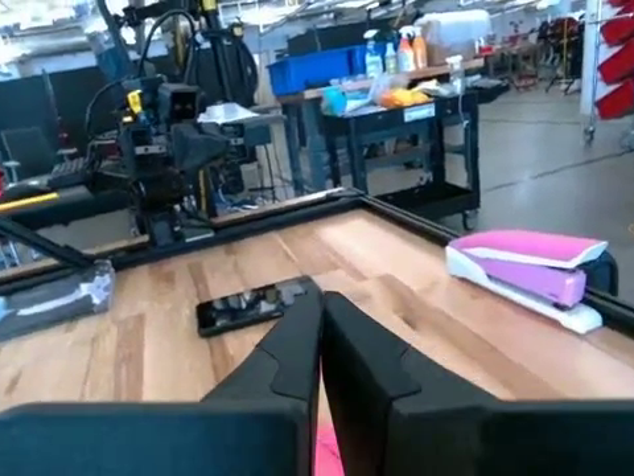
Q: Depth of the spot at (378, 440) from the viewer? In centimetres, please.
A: About 6.4 centimetres
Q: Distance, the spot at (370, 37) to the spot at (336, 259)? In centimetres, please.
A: About 226.7 centimetres
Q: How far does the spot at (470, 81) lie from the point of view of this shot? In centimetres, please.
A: About 248.8 centimetres
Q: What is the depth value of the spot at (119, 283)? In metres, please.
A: About 0.648 metres
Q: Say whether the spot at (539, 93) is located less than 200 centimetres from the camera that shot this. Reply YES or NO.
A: NO
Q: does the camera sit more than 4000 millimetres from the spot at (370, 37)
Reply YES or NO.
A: NO
